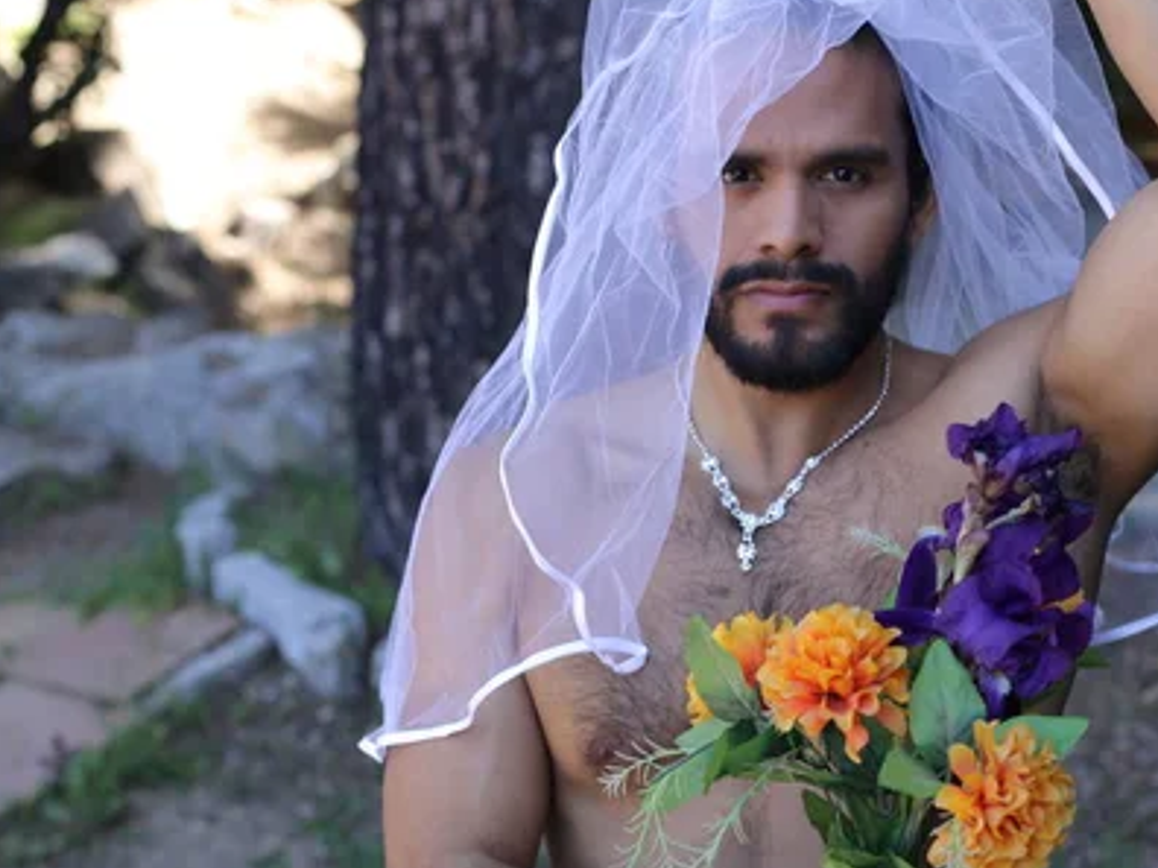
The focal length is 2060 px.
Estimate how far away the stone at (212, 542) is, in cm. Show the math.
Opposite edges: (225, 483), (201, 594)
Real size ~ 31.9 cm
Apparent size = sqrt((225 - 201)**2 + (594 - 483)**2) = 114 px
Depth = focal length * real size / apparent size = 2060 * 31.9 / 114 = 576.4 cm
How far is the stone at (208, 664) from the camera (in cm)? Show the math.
Opposite edges: (146, 712), (269, 636)
Real size ~ 37.0 cm
Apparent size = sqrt((269 - 146)**2 + (712 - 636)**2) = 145 px
Depth = focal length * real size / apparent size = 2060 * 37.0 / 145 = 525.7 cm
